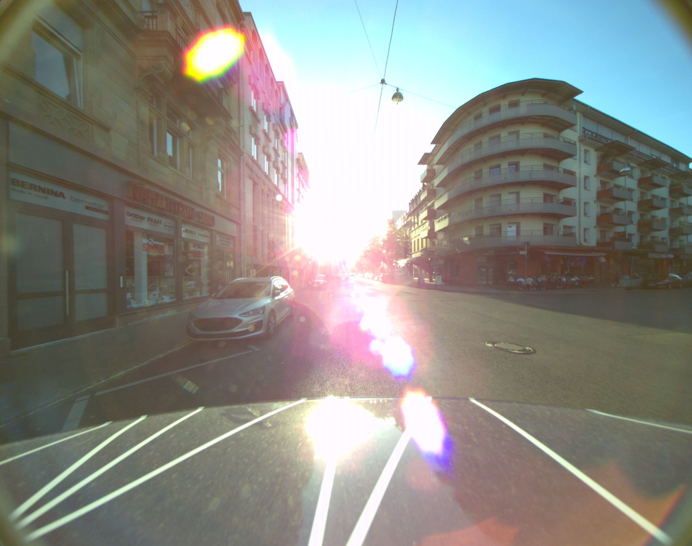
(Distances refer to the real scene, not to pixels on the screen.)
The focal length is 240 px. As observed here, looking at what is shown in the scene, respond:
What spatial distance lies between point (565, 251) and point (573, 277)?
102 inches

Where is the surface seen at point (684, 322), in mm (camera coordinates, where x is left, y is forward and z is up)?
(-11556, 8322, -1622)

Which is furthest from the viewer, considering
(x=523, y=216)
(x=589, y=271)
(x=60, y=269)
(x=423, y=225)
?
(x=423, y=225)

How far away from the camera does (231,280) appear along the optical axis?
45.1 feet

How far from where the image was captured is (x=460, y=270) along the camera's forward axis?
88.7 feet

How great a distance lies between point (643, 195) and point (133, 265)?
53.3m

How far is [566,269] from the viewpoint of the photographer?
28416mm

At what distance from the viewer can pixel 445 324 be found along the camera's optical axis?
24.3 feet

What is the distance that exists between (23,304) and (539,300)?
20.0 m

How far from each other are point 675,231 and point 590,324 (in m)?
47.1

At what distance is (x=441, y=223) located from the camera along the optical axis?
1122 inches

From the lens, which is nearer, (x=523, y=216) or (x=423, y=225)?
(x=523, y=216)

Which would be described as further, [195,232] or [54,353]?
[195,232]

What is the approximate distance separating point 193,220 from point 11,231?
541 centimetres

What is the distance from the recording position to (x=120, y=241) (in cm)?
674

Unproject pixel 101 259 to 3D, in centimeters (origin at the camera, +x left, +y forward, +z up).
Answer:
(649, 642, 43)

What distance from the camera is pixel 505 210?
70.7ft

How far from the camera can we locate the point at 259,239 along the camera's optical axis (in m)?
17.6

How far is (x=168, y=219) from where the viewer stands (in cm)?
863

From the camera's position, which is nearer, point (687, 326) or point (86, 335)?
point (86, 335)

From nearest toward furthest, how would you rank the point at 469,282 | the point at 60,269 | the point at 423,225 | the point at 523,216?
the point at 60,269 → the point at 523,216 → the point at 469,282 → the point at 423,225

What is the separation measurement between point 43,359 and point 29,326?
0.77m

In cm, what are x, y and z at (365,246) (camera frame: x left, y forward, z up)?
(-495, 6764, 810)
